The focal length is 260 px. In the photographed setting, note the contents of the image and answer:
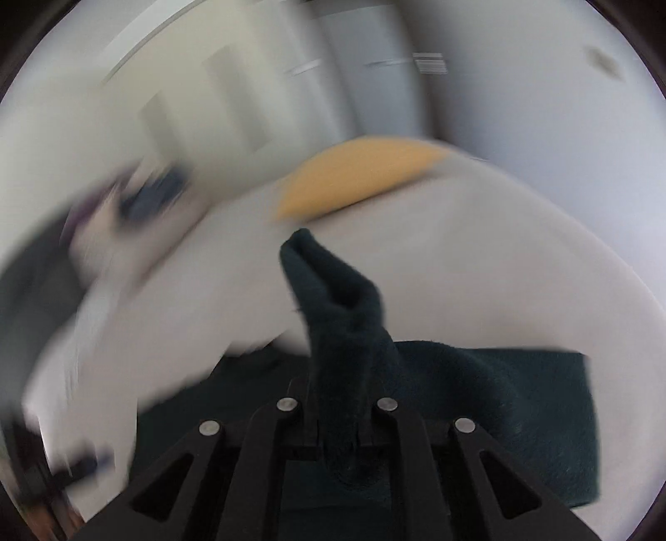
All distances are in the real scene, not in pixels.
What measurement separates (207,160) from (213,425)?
7.377ft

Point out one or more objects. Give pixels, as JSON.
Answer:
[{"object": "yellow pillow", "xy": [362, 175]}]

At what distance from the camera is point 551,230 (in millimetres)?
218

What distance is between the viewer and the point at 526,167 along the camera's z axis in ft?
3.412

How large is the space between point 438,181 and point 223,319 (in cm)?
43.2

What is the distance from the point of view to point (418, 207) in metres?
0.371

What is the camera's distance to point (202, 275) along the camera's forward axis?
0.534 metres

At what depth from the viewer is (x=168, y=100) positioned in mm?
1297

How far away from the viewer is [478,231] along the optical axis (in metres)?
0.278

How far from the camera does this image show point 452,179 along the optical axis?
0.390 m

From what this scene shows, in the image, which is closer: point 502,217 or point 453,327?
point 453,327

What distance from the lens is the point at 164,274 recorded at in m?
0.697

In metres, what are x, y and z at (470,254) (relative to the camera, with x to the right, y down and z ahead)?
(0.154, -0.037, 0.261)

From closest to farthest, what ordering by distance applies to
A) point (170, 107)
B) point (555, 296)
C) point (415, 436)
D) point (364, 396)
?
point (415, 436) → point (364, 396) → point (555, 296) → point (170, 107)

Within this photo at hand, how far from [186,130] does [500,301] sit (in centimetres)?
227.8

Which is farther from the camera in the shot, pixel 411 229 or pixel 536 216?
pixel 411 229

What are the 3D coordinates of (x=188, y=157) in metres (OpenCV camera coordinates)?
(-1.213, -1.085, 1.676)

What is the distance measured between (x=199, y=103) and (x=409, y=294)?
2166 mm
